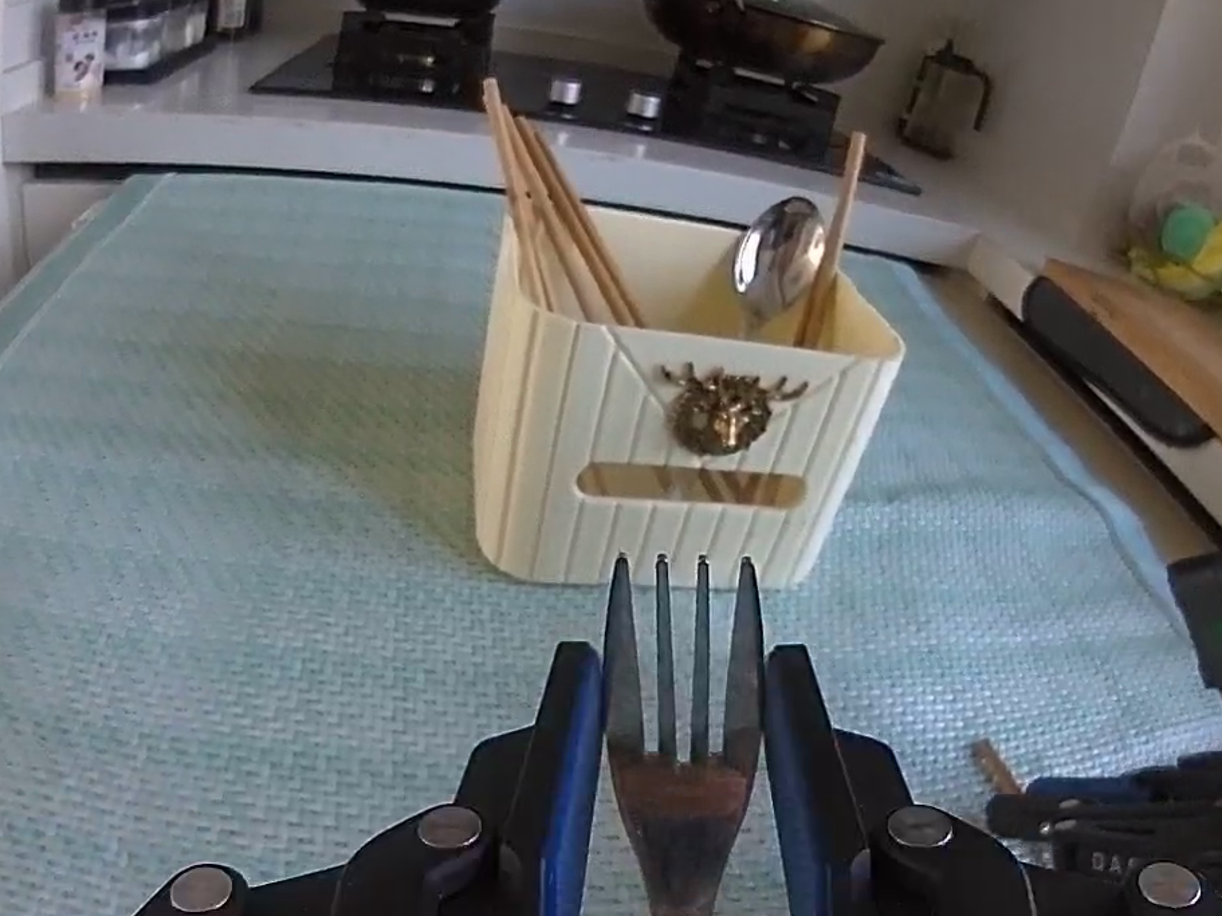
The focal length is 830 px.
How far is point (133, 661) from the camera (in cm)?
25.8
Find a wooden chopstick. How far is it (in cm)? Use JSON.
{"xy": [813, 323], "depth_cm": 39.0}
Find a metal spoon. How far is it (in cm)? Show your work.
Position in the image: (784, 246)
Opposite edges: (734, 289), (824, 227)
Size in the image = √((824 − 734)² + (289 − 227)²) = 109 px
True size ≈ 5.5 cm
Distance from the camera = focal length × true size / size in the image = 830 × 5.5 / 109 = 41.9 cm
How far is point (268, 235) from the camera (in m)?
0.569
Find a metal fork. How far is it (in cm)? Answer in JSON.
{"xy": [686, 802], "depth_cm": 11.5}
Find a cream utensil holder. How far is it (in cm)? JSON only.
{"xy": [582, 470], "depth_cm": 32.2}
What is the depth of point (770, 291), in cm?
40.3
